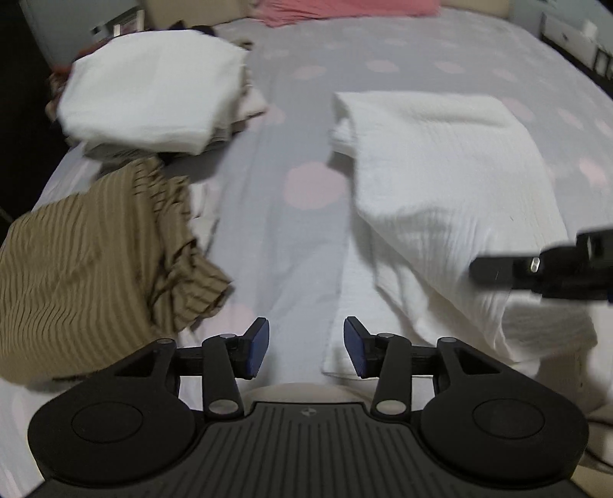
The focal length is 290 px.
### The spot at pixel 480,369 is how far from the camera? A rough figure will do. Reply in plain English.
Approximately 7 cm.

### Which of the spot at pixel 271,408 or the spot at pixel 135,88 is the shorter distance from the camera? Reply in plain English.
Should be the spot at pixel 271,408.

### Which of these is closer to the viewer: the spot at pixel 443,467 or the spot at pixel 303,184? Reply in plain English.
That's the spot at pixel 443,467.

